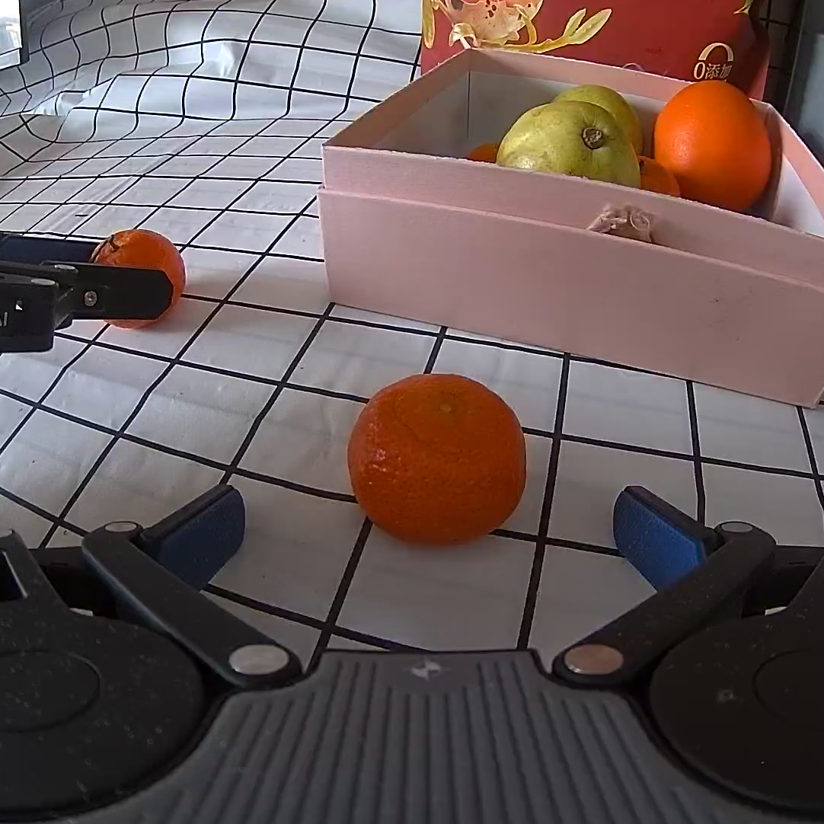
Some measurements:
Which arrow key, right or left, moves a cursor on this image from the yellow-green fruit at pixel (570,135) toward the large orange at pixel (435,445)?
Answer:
left
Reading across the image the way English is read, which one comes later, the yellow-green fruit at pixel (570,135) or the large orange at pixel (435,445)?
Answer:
the yellow-green fruit
